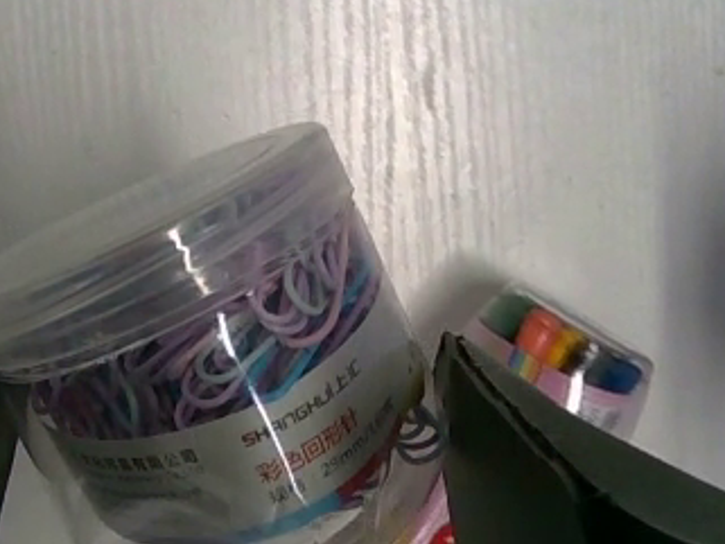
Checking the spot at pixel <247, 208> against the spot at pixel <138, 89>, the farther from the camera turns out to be the spot at pixel <138, 89>.
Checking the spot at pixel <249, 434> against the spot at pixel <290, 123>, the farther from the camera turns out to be the spot at pixel <290, 123>.
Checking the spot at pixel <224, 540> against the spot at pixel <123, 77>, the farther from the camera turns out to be the spot at pixel <123, 77>.
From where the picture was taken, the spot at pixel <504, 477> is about 4.4 in away.
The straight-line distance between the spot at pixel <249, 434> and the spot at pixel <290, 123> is 5.4 in.
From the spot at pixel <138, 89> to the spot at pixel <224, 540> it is 5.6 in.
